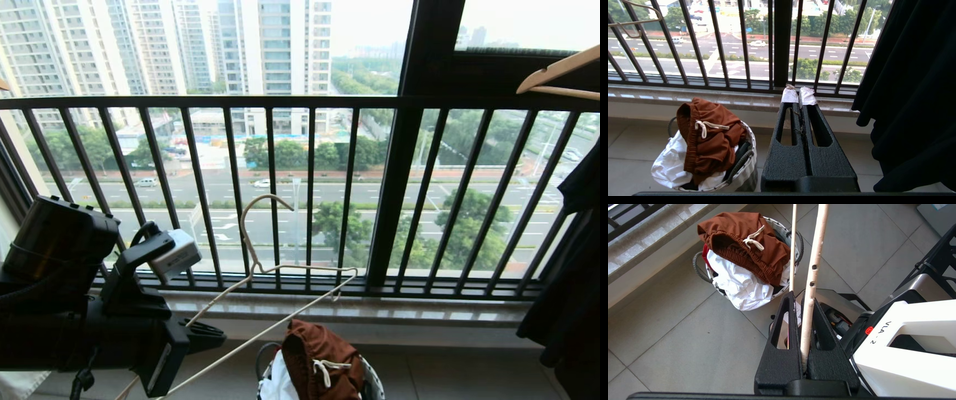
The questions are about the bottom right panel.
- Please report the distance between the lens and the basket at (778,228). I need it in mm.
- 745mm.
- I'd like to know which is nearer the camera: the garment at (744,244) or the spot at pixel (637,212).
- The garment at (744,244).
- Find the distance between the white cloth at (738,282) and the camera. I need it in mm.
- 646mm.
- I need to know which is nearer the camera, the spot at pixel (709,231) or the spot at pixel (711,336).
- The spot at pixel (709,231).
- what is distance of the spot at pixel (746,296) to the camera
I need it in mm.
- 678mm.
